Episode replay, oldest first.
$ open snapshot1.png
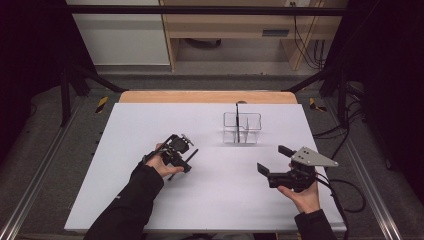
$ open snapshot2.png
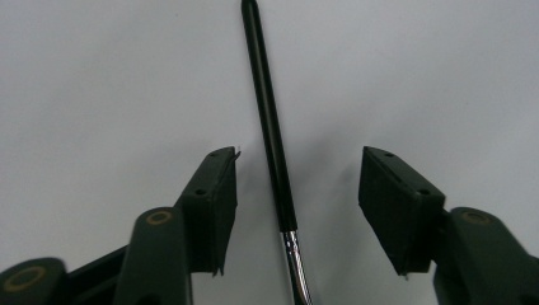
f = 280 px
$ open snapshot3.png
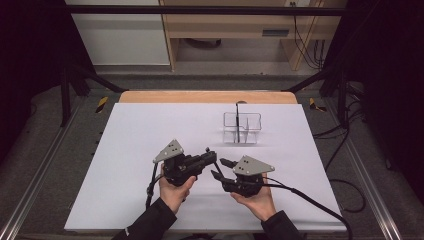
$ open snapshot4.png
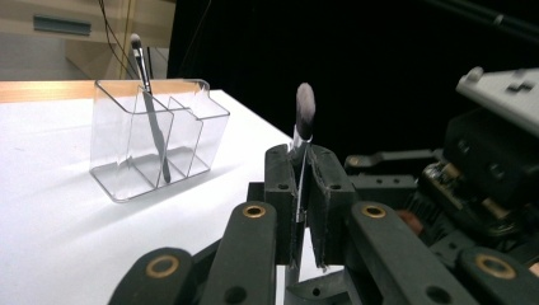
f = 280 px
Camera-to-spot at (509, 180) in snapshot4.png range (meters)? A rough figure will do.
0.13 meters
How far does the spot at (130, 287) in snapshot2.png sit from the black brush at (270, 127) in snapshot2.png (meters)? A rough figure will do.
0.08 meters
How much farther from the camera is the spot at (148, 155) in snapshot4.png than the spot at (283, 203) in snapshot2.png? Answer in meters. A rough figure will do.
0.15 meters
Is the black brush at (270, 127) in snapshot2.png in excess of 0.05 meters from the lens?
yes
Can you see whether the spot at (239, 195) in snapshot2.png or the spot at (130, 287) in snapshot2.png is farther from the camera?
the spot at (239, 195) in snapshot2.png
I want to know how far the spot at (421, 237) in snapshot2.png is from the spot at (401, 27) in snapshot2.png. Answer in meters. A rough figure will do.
0.09 meters
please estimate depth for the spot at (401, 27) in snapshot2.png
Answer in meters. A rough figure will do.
0.12 meters
